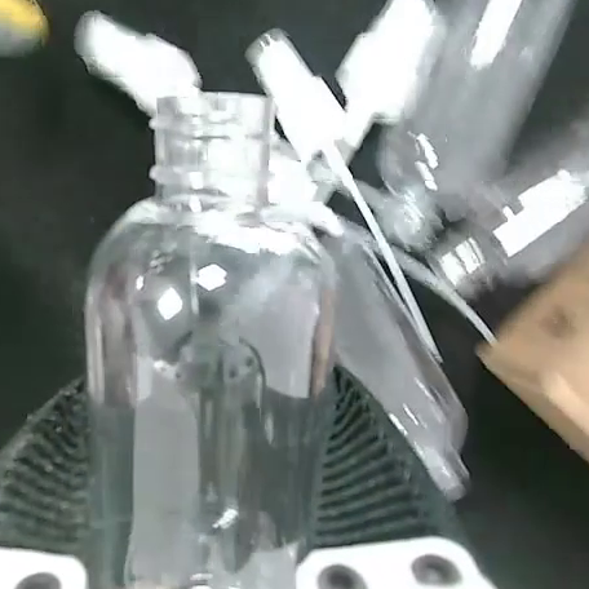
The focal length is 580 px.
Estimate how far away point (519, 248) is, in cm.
24.2
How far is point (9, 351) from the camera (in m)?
0.250
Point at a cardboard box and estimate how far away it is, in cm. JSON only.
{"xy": [572, 350], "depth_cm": 21.9}
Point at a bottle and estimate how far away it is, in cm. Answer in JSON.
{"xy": [570, 185], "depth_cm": 23.7}
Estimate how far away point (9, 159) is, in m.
0.244
